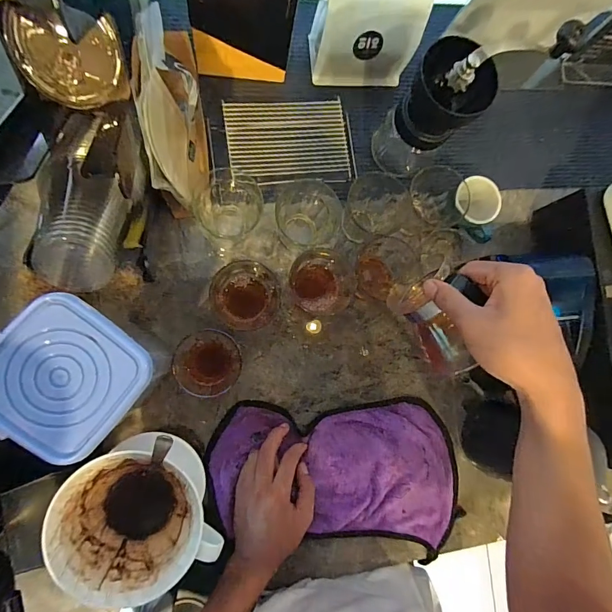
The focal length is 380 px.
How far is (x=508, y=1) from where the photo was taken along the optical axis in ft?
1.647

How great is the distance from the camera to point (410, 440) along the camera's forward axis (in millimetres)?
508

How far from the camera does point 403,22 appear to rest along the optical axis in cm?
47.6

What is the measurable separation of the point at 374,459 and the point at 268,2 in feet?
1.801

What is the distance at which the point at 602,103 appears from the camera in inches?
26.06

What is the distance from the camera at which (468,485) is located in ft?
1.761

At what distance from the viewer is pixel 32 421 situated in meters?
0.274

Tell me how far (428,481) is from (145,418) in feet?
1.239

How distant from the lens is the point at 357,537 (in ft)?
1.624

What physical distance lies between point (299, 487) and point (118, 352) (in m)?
0.288

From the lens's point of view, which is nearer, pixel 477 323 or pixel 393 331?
pixel 477 323

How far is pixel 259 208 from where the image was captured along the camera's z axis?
499mm

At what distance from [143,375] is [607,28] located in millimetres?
759

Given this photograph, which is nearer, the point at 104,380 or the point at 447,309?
the point at 104,380

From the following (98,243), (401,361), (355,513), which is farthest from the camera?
(401,361)

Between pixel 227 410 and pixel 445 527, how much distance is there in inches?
13.02

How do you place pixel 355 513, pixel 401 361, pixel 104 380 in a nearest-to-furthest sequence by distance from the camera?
1. pixel 104 380
2. pixel 355 513
3. pixel 401 361

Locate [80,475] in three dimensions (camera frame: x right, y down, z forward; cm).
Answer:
(-17.2, 13.0, 28.3)

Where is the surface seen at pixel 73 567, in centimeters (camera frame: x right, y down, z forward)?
(-17.8, 20.0, 28.1)

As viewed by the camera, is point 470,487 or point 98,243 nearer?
point 98,243

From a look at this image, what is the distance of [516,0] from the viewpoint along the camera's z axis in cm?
49.9

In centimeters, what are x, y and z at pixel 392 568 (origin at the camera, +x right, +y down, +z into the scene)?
(11.4, 34.9, 49.6)

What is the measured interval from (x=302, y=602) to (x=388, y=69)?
0.664m
